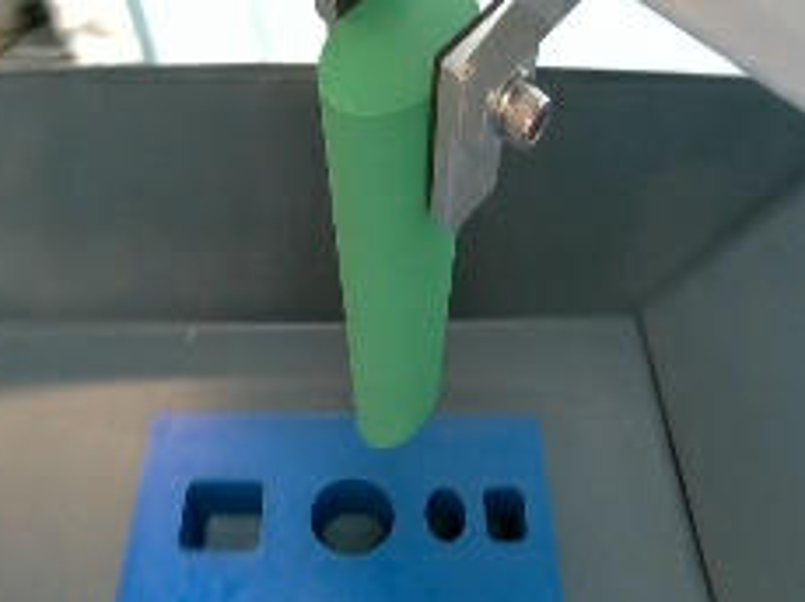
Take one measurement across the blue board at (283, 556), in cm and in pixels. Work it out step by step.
Real size ≈ 22.7 cm
Opposite edges: (127, 556), (554, 556)
Size in pixels = 554 − 127 = 427 px
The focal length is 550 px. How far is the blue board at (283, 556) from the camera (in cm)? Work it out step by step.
Distance = focal length × real size ÷ size in pixels = 550 × 22.7 ÷ 427 = 29.2 cm
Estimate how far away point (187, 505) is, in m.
0.302
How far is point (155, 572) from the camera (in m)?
0.282
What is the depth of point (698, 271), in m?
0.391
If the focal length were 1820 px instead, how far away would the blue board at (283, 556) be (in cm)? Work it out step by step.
Distance = focal length × real size ÷ size in pixels = 1820 × 22.7 ÷ 427 = 96.8 cm
